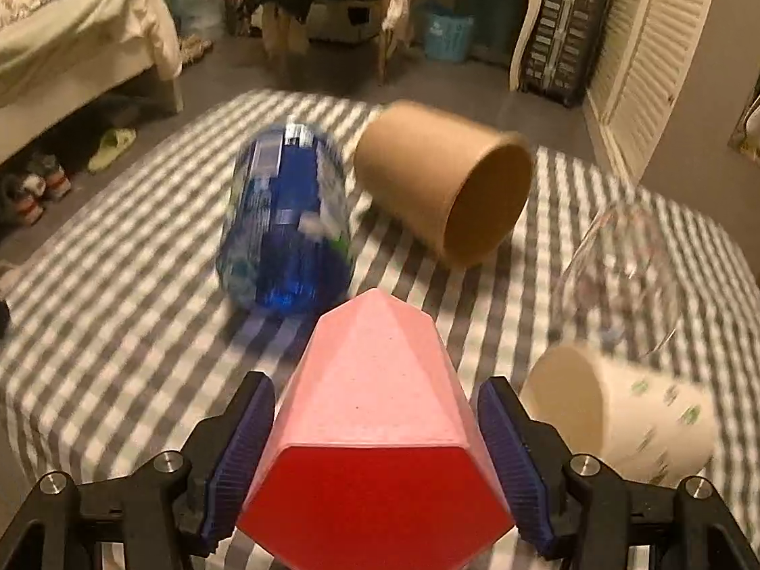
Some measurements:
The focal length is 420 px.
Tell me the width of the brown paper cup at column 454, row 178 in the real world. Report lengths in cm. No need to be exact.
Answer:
7 cm
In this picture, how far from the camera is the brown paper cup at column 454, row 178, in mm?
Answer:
207 mm
